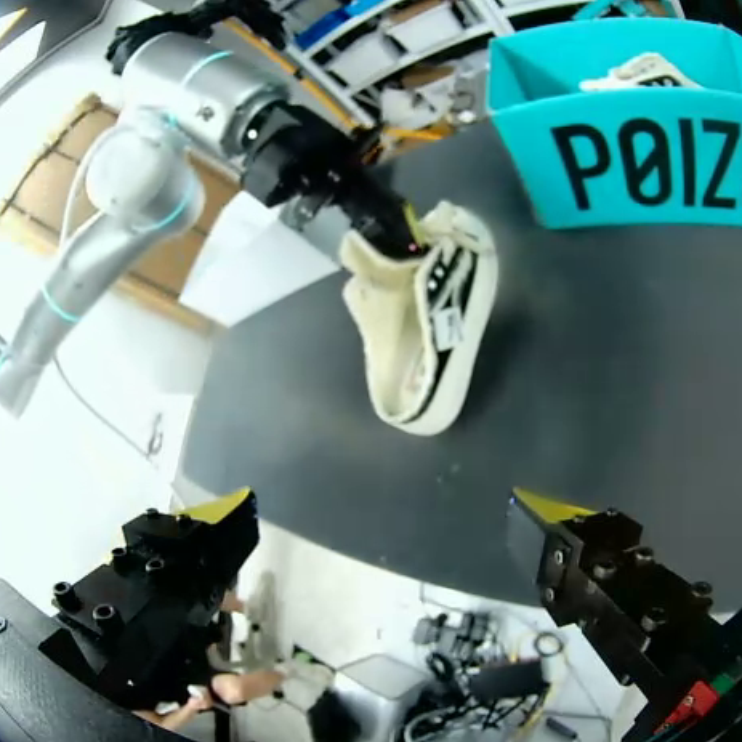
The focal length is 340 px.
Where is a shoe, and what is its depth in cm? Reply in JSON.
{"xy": [423, 327], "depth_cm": 27.5}
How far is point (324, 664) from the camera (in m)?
1.019
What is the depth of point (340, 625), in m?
1.058
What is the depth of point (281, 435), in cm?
47.1
